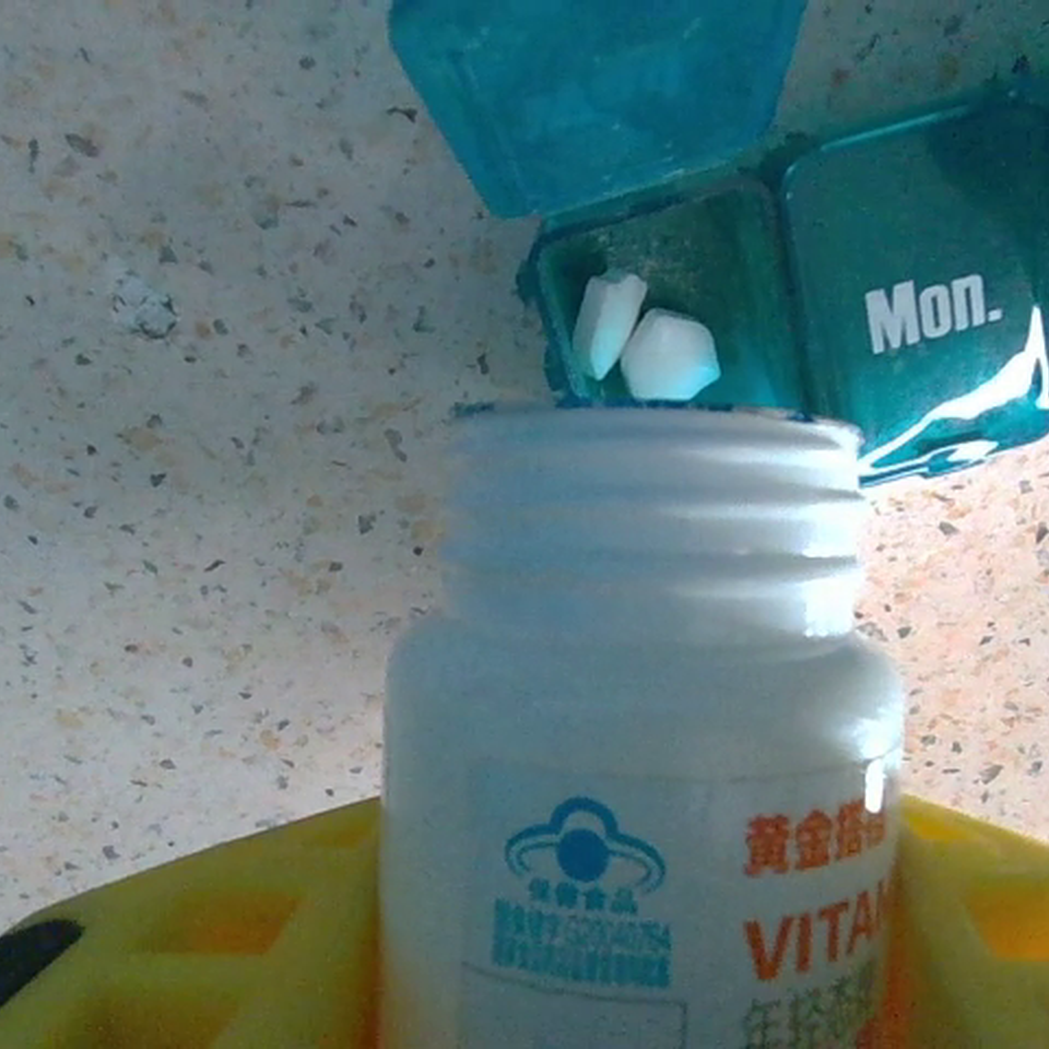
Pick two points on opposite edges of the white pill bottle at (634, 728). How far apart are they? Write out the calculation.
True span ≈ 3.8 cm
Edges: (385, 728), (901, 728)
Span in pixels = 901 - 385 = 516 px
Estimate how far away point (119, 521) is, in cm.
12.4
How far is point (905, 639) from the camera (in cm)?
14.0
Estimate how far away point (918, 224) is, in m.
0.092
